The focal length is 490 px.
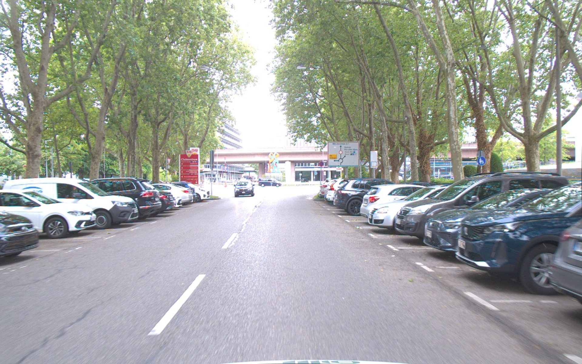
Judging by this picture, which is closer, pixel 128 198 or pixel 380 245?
pixel 380 245

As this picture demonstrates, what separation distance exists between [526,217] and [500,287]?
42.8 inches

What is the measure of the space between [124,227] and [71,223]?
10.7 feet

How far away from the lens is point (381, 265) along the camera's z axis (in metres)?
9.08

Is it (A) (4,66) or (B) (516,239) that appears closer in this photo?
(B) (516,239)

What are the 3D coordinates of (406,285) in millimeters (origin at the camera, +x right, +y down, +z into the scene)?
(1659, 1523, 7343)

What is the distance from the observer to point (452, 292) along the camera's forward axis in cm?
692

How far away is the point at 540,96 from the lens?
112 feet

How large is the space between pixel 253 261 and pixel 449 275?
358 centimetres

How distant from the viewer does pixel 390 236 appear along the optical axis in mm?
13646

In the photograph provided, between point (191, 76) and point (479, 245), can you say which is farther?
point (191, 76)

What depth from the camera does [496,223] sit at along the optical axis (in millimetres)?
6943

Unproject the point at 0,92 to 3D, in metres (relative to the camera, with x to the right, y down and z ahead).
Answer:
(-21.84, -6.12, 36.20)

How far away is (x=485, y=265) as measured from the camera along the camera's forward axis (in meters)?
7.21

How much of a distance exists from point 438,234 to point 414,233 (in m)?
2.18

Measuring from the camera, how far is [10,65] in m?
41.6

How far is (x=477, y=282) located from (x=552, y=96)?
991 inches

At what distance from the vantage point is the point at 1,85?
40286 mm

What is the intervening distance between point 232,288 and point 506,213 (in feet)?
14.0

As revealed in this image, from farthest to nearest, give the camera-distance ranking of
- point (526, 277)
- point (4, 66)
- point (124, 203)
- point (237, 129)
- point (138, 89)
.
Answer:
1. point (237, 129)
2. point (4, 66)
3. point (138, 89)
4. point (124, 203)
5. point (526, 277)

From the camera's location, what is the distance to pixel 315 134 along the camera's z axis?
5847cm

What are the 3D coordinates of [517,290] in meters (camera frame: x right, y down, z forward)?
(3.23, 1.54, 7.13)

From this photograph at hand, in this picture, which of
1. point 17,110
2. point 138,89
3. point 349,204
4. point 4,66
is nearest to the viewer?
point 349,204
